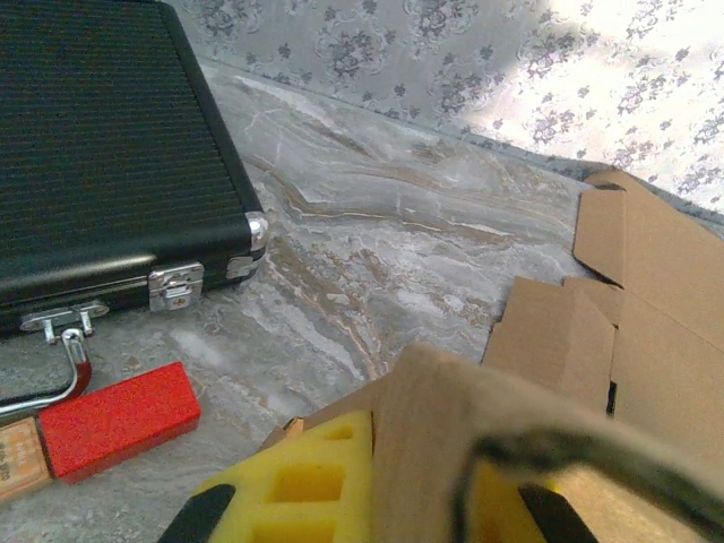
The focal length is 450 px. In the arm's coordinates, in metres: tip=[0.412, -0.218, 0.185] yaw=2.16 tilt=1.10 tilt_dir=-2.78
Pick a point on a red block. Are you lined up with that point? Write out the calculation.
Red block: pixel (114, 420)
Spot straight below the gripper: (240, 517)
Offset right in the picture: about -0.065 m
Offset up in the picture: about 0.033 m
Picture right, in the arm's axes = (cos(yaw), sin(yaw)) = (cos(2.16), sin(2.16)) = (-0.556, 0.831)
Picture up, in the arm's axes = (-sin(yaw), cos(yaw)) = (-0.831, -0.556)
Move = offset right * picture right + offset up * picture up = -0.065 * (-0.556, 0.831) + 0.033 * (-0.831, -0.556) = (0.009, -0.072) m
Target = tip + move = (0.412, -0.218) + (0.009, -0.072) = (0.421, -0.290) m
Distance to move = sqrt(0.009^2 + (-0.072)^2) = 0.073 m
Lined up (within 0.02 m)? 0.073 >= 0.02, so no
